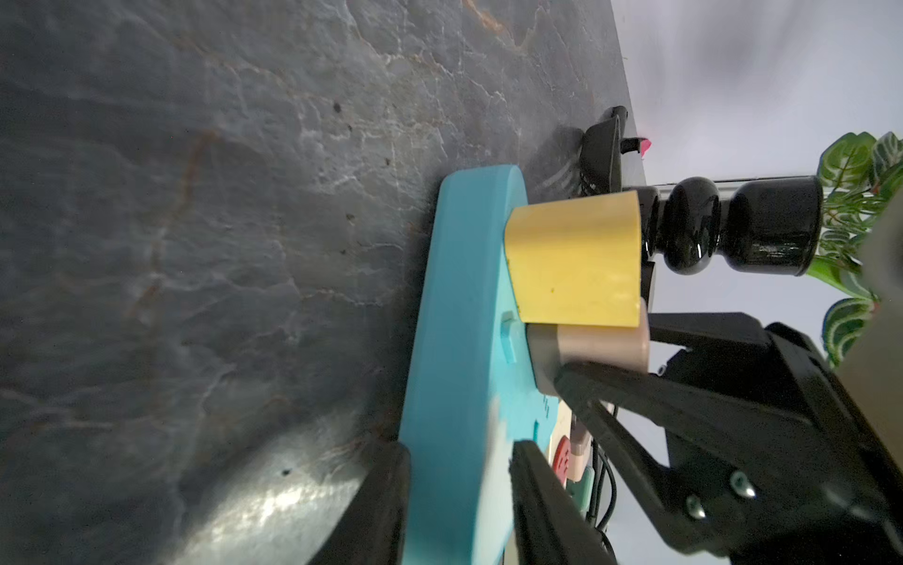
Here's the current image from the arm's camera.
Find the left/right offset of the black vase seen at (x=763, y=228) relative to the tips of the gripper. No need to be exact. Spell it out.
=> Right twenty-nine centimetres
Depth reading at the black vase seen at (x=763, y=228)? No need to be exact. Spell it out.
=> Thirty centimetres
